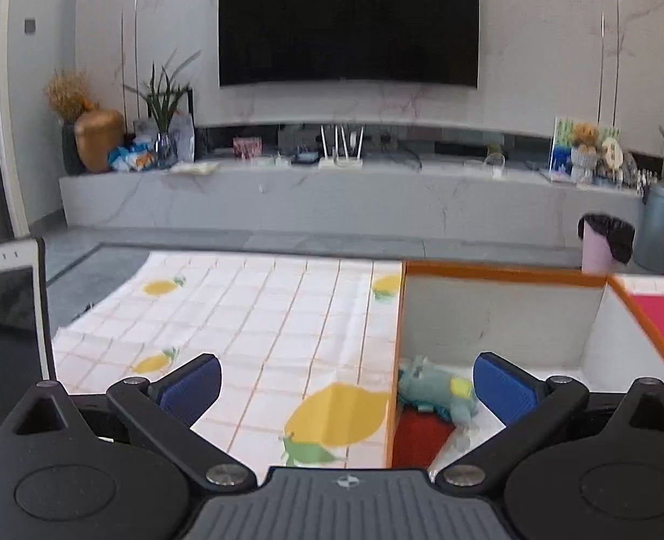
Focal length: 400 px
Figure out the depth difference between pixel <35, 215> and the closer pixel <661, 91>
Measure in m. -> 0.50 m
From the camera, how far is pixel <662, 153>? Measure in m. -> 1.61 m
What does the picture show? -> A robot gripper faces a checked cloth with a lemon pattern and an open box holding a soft toy, in a room with a wall-mounted TV and a long marble-look ledge.
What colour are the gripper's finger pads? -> The gripper's finger pads are dark blue.
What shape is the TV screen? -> The TV screen is rectangular.
